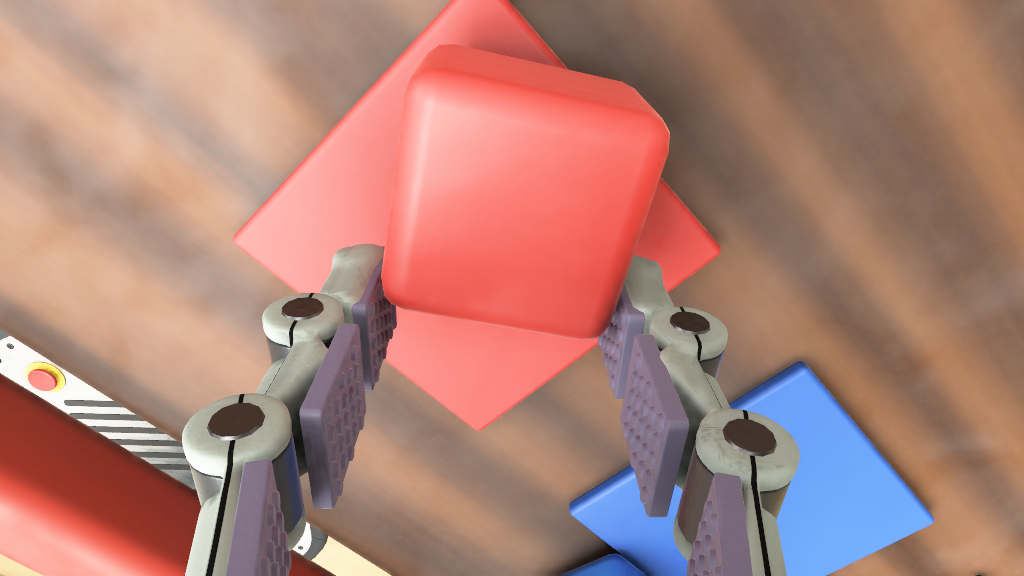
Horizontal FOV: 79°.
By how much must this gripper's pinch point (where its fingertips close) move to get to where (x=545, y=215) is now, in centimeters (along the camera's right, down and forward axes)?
(1.0, -2.3, -2.2)

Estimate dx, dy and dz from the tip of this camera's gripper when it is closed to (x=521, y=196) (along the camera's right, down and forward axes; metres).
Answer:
(0.005, -0.026, -0.024)

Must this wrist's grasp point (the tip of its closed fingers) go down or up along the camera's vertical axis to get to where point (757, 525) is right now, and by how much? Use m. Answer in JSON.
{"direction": "down", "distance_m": 0.022}

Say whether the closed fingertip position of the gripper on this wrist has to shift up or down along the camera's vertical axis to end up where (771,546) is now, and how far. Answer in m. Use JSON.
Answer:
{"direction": "down", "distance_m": 0.026}

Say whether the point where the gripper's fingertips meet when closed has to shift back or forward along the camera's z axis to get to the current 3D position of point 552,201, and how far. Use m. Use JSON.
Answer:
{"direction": "back", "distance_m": 0.024}

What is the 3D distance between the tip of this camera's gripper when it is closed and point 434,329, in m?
0.055

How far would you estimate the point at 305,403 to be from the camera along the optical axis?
98mm

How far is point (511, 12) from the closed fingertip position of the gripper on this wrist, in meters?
0.074

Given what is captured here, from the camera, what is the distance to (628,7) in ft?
0.500

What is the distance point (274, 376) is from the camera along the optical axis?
0.110m

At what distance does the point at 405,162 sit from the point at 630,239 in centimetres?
4.5

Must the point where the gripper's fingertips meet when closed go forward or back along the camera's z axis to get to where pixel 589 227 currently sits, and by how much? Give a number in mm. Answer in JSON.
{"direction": "back", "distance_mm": 21}

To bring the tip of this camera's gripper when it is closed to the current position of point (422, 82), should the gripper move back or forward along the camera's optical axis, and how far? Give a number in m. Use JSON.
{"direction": "back", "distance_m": 0.032}

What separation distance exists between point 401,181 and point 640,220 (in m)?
0.046

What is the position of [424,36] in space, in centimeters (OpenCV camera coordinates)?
(-2.1, -6.0, 15.0)

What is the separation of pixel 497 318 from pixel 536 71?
2.00 inches

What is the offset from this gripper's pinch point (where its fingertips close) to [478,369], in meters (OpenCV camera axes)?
(-0.007, 0.017, 0.059)

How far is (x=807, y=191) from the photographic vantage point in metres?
0.176

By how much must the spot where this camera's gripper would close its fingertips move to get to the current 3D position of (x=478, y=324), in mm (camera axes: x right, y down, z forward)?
(-7, 2, 50)

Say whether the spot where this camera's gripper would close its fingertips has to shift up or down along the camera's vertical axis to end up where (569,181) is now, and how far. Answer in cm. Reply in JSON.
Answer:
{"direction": "up", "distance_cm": 2.8}
